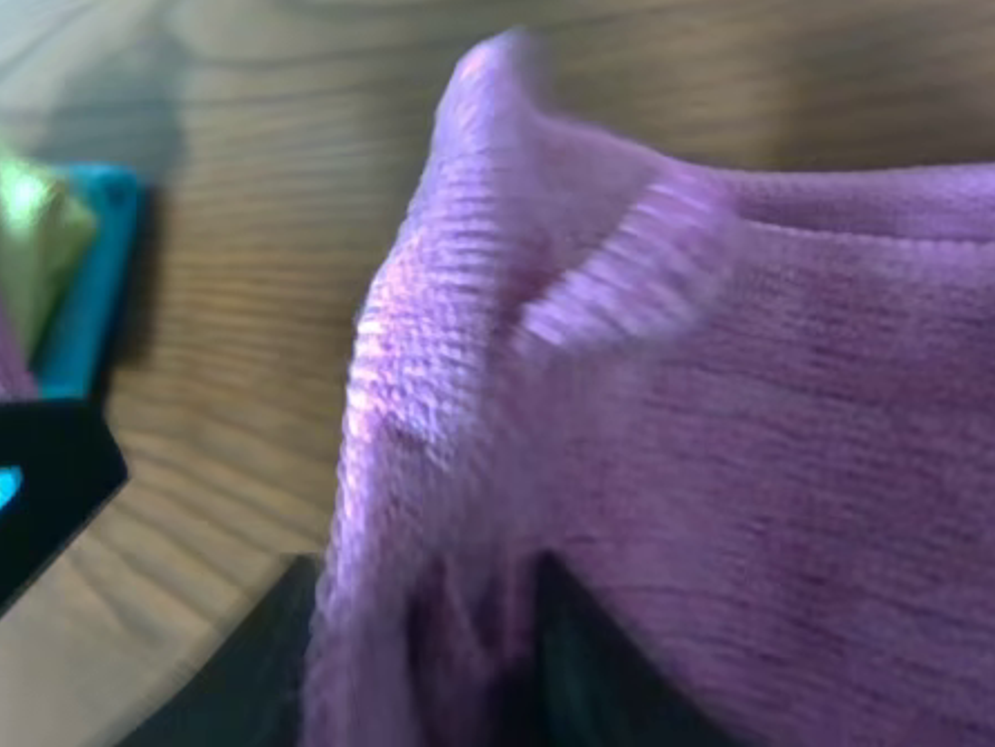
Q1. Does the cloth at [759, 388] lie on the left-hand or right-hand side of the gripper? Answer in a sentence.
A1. For alignment with the cloth at [759, 388], the direction of travel is right.

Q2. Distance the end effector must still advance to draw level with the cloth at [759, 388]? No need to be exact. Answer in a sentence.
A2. Counting only the direction the gripper points, the cloth at [759, 388] is ahead of the jaw tips by 4cm.

